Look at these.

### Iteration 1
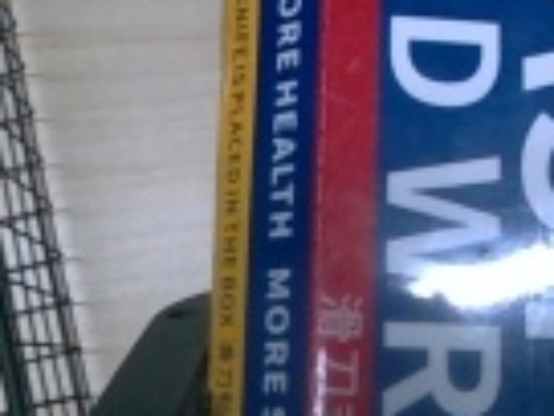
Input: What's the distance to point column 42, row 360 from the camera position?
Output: 24.4 cm.
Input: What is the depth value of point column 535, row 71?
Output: 8.2 cm.
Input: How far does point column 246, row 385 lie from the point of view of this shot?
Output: 7.7 cm.
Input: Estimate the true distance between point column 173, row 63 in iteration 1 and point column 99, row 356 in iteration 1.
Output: 8.4 cm.

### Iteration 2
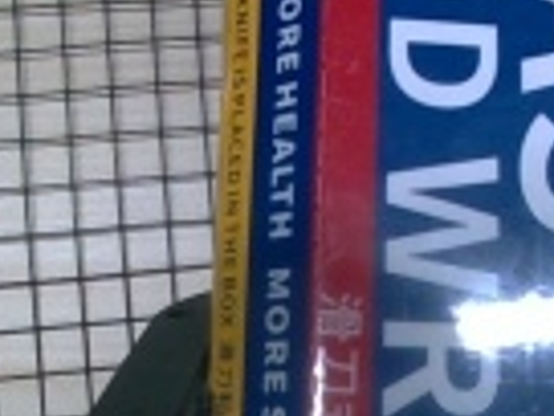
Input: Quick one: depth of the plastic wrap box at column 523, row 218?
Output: 7.9 cm.

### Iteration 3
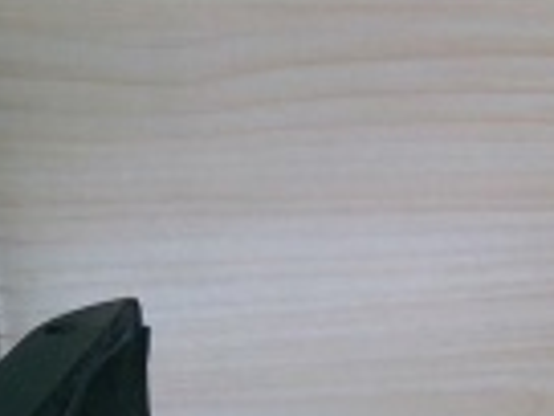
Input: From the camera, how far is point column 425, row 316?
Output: 25.5 cm.
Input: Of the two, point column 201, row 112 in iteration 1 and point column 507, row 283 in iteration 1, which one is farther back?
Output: Point column 201, row 112 in iteration 1.
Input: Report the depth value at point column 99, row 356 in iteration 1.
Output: 24.5 cm.
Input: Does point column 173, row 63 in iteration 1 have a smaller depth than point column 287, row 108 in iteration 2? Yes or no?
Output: No.
